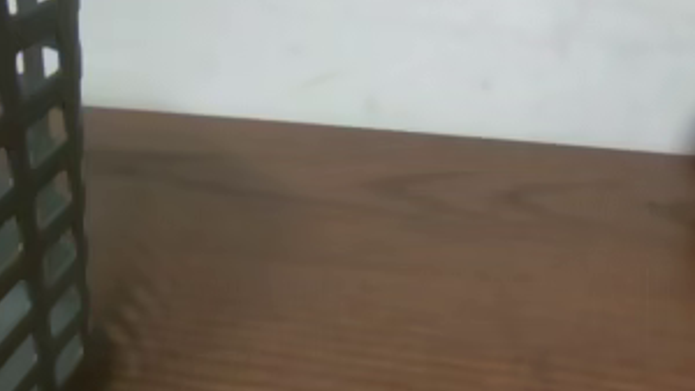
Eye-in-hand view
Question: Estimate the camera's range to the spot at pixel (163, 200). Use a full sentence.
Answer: Along the camera's viewing axis, the spot at pixel (163, 200) is 51.1 cm out.

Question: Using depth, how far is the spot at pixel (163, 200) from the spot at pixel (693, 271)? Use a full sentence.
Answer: The spot at pixel (163, 200) and the spot at pixel (693, 271) sit about 34.4 cm from each other.

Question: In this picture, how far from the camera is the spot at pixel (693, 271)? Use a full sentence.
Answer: Measured from the camera, the spot at pixel (693, 271) is 44.8 cm away.

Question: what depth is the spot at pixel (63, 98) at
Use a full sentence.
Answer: The distance from the camera to the spot at pixel (63, 98) is 26.7 cm.

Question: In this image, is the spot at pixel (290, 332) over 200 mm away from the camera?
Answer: yep

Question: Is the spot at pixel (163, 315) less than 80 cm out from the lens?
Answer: yep

